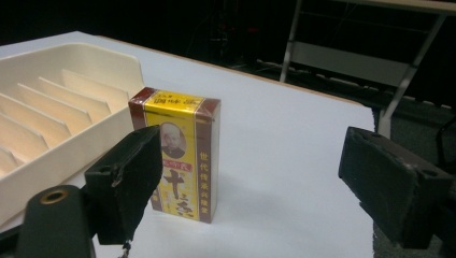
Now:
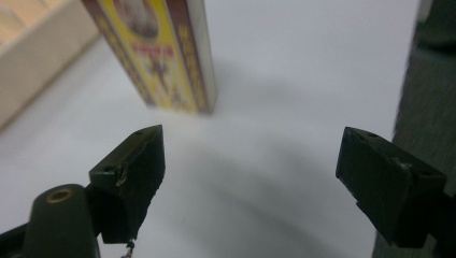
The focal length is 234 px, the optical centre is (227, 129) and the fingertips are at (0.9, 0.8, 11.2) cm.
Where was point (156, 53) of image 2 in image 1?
[177, 168]
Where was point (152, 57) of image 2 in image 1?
[172, 171]
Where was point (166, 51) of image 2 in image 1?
[186, 167]
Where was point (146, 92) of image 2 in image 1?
[157, 198]
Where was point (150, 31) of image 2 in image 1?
[177, 153]
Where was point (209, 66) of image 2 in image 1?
[215, 181]
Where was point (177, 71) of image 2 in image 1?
[191, 183]
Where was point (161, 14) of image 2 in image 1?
[191, 142]
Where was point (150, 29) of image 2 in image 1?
[178, 151]
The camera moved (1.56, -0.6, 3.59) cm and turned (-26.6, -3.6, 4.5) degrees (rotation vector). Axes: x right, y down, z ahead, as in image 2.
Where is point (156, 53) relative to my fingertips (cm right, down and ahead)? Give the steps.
In image 1: (177, 168)
Lens distortion: small
With the camera's turn undone = (177, 168) rotated by (26.6, 3.6, -4.5) degrees = (190, 61)
Parallax in x = 190 - 156 = 34 px
Pixels from centre = 190 - 227 = -37 px
Depth = (focal length × move right - pixels from centre × move ahead) / parallax = (234 × 1.56 - (-37) × 3.59) / 34 = (365.04 - (-132.83)) / 34 = 497.87 / 34 = 14.6 cm
Right of the camera = (x - centre x) × depth / focal length = (156 - 227) × 14.6 / 234 = -4.4 cm
Down from the camera = (y - centre y) × depth / focal length = (53 - 129) × 14.6 / 234 = -4.7 cm
Offset = (right, down, depth) - fingertips = (-4.4, -4.7, 14.6) - (0.9, 0.8, 11.2) = (-5.3, -5.5, 3.4) cm
Would closing now pinch that exact spot? no
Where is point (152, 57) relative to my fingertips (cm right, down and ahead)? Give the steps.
In image 1: (172, 171)
Lens distortion: small
With the camera's turn undone = (172, 171) rotated by (26.6, 3.6, -4.5) degrees = (186, 64)
Parallax in x = 186 - 152 = 34 px
Pixels from centre = 186 - 227 = -41 px
Depth = (focal length × move right - pixels from centre × move ahead) / parallax = (234 × 1.56 - (-41) × 3.59) / 34 = (365.04 - (-147.19)) / 34 = 512.23 / 34 = 15.1 cm
Right of the camera = (x - centre x) × depth / focal length = (152 - 227) × 15.1 / 234 = -4.8 cm
Down from the camera = (y - centre y) × depth / focal length = (57 - 129) × 15.1 / 234 = -4.6 cm
Offset = (right, down, depth) - fingertips = (-4.8, -4.6, 15.1) - (0.9, 0.8, 11.2) = (-5.7, -5.4, 3.9) cm
Would closing now pinch that exact spot? no
